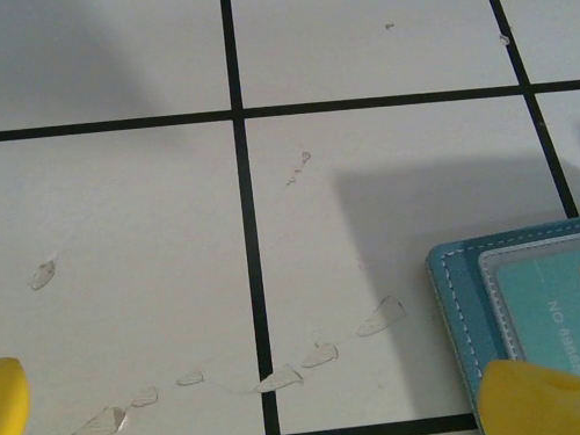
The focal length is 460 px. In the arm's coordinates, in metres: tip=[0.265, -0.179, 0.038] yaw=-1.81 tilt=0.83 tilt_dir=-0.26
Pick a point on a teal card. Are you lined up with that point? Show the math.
Teal card: at (562, 297)
Going straight down, the gripper lands at: (248, 385)
Gap right in the picture ≈ 0.086 m
Gap up in the picture ≈ 0.022 m
Picture right, in the arm's axes = (cos(yaw), sin(yaw)) = (cos(-1.81), sin(-1.81)) = (-0.237, -0.972)
Picture up, in the arm's axes = (-sin(yaw), cos(yaw)) = (0.972, -0.237)
Move = gap right × picture right + gap up × picture up = 0.086 × (-0.237, -0.972) + 0.022 × (0.972, -0.237) = (0.001, -0.089) m
Goal = tip + move = (0.265, -0.179) + (0.001, -0.089) = (0.266, -0.268) m
Distance to move = √(0.001² + (-0.089)²) = 0.089 m
Lined up (within 0.02 m)? 0.089 ≥ 0.02, so no
